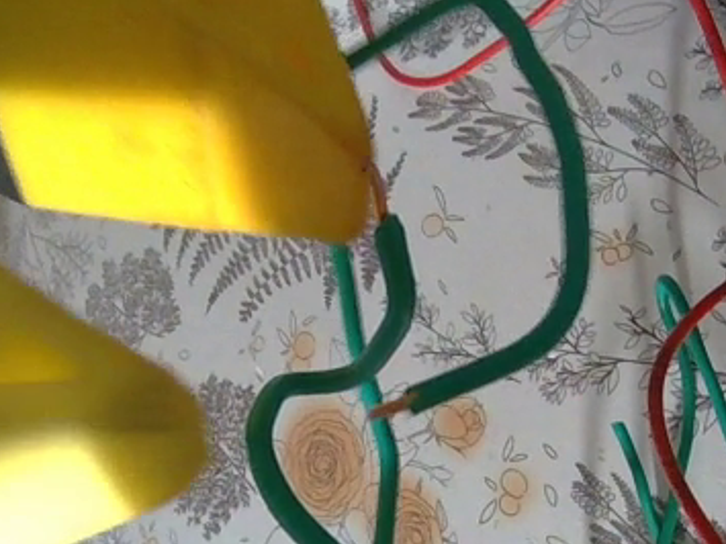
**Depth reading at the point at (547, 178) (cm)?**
24.1 centimeters

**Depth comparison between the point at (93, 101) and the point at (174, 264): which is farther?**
the point at (174, 264)

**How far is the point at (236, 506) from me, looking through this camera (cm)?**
29.9 centimeters

